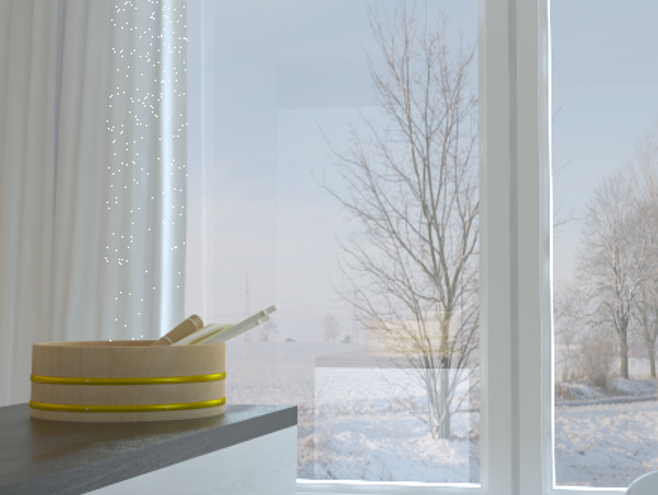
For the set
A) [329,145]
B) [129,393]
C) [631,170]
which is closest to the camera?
[129,393]

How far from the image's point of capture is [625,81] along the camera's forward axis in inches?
150

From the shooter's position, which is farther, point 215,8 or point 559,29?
point 215,8

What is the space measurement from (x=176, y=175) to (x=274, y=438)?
149 centimetres

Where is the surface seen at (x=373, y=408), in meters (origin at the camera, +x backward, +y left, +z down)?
(-3.97, -0.13, 0.47)

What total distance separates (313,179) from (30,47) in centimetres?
96

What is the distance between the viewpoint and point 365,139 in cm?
400

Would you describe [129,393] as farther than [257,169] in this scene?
No

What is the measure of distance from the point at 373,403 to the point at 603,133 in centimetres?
104

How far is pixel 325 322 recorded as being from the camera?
401 centimetres

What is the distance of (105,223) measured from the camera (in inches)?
158

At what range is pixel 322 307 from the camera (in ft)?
13.2

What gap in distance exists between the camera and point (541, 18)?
152 inches

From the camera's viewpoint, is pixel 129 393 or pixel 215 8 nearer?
pixel 129 393

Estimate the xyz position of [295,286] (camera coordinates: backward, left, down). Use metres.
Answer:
(-4.04, 0.10, 0.12)

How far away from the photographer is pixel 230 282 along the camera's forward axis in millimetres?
4097

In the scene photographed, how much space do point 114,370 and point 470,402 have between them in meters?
1.61

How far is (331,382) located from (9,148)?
1.21 metres

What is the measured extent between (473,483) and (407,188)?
88cm

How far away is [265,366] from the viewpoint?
4.06 meters

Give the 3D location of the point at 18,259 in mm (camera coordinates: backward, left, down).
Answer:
(-4103, 930, 32)

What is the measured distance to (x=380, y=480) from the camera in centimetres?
395

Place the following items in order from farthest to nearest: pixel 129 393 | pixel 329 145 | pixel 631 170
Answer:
1. pixel 329 145
2. pixel 631 170
3. pixel 129 393
